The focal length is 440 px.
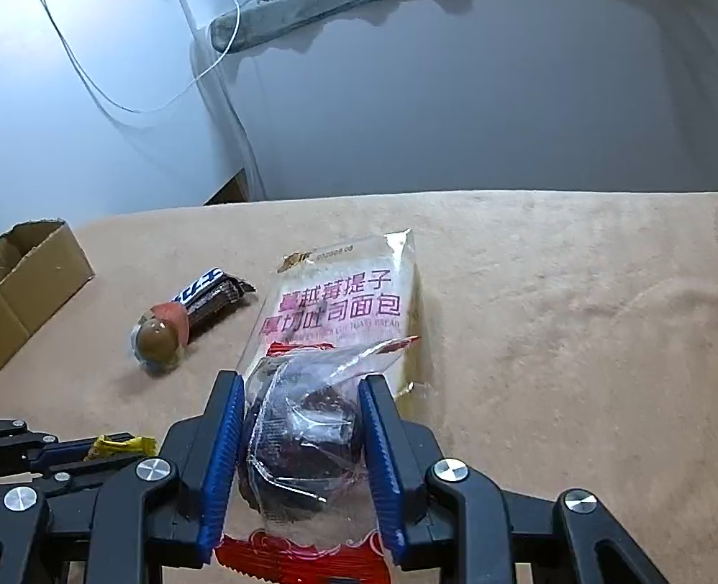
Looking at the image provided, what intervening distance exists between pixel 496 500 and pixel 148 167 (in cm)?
74.5

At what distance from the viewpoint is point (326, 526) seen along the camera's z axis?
91 millimetres

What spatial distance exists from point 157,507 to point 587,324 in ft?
0.719

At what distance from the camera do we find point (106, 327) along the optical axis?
0.312 meters

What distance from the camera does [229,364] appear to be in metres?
0.254

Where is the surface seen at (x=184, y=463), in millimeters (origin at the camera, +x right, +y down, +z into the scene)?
(-33, 34, 77)

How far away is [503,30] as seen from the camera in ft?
1.914

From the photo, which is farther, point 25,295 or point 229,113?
point 229,113

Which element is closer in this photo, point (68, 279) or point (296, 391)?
point (296, 391)

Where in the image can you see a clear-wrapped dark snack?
(301,446)

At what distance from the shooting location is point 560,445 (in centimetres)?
16.9

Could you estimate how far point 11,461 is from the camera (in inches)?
6.29

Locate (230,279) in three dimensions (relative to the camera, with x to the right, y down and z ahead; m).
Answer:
(-0.088, -0.008, 0.295)

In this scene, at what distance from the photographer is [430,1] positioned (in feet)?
1.928

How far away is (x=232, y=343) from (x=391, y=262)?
4.45 inches

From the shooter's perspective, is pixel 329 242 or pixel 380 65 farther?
pixel 380 65

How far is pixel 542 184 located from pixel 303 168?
46.8 centimetres

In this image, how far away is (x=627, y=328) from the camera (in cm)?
20.6
